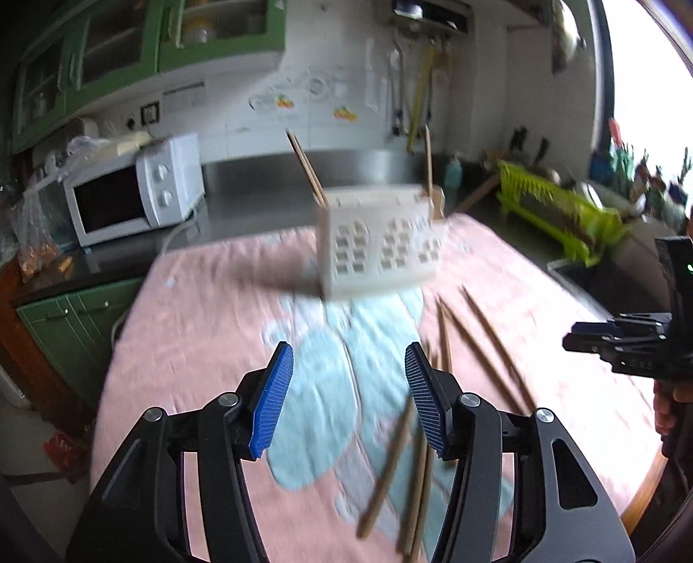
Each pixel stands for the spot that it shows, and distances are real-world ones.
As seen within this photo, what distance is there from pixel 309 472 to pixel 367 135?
3.722 ft

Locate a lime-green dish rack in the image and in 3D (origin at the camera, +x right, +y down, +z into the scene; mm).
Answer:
(558, 216), at (595, -181, 569)

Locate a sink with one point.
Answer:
(607, 281)

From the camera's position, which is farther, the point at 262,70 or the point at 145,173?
the point at 262,70

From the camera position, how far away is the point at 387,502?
164 mm

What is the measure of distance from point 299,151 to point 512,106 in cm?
117.6

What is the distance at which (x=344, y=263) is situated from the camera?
13.65 inches

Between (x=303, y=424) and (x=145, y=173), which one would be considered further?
(x=145, y=173)

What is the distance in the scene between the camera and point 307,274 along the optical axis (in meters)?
0.430

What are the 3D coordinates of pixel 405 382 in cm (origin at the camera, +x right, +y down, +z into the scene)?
(6.1, 11.0, 26.9)

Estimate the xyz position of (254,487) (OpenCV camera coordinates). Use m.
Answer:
(-0.081, 0.177, 0.166)

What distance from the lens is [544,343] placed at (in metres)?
0.305

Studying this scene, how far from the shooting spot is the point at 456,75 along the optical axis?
0.872 m

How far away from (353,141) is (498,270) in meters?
0.822

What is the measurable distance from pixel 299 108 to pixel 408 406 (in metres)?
1.033

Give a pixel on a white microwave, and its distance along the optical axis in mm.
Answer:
[134,194], 533 mm

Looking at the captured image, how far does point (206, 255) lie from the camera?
477mm

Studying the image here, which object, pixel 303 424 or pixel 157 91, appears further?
pixel 157 91

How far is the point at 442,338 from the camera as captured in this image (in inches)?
12.64

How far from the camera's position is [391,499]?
0.165 m

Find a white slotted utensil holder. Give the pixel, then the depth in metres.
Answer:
[381, 242], 0.339 metres
